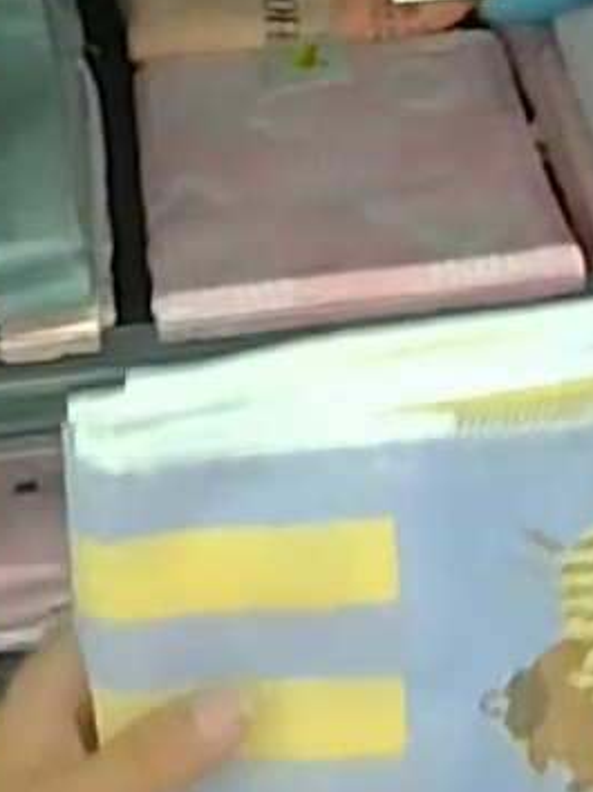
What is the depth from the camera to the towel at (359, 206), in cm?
64.0
